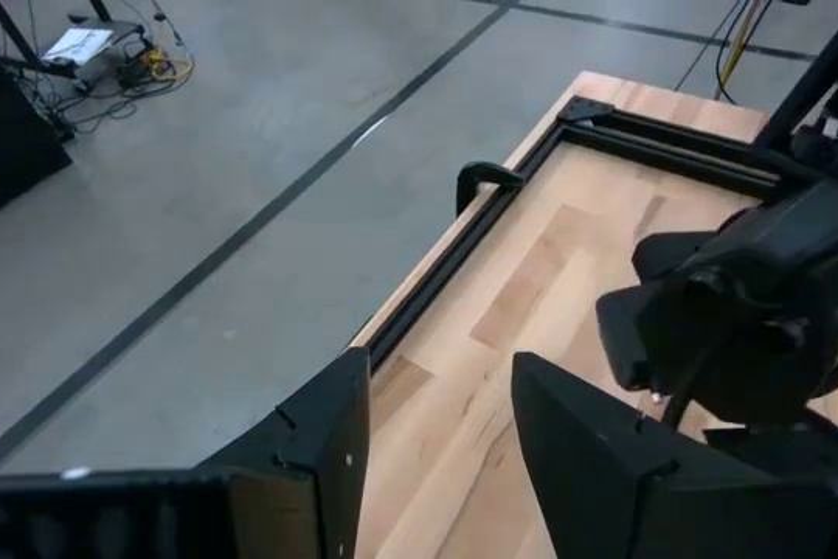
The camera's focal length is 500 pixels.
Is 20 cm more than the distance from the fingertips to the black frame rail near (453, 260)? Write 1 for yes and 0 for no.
0
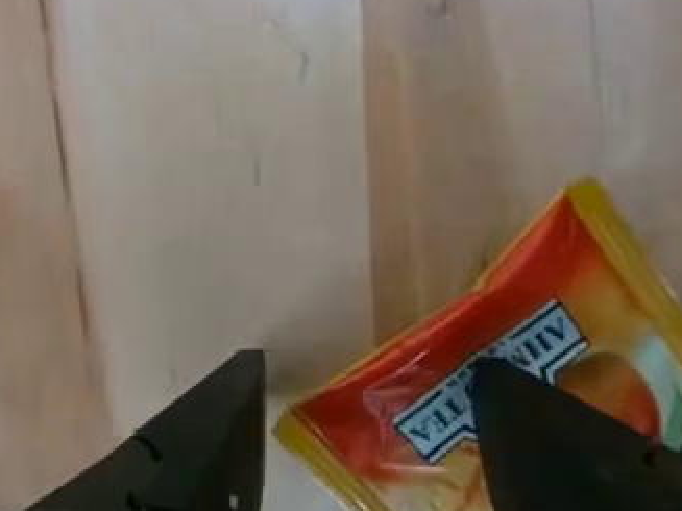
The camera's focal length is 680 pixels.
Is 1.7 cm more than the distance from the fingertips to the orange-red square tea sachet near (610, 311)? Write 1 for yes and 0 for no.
0
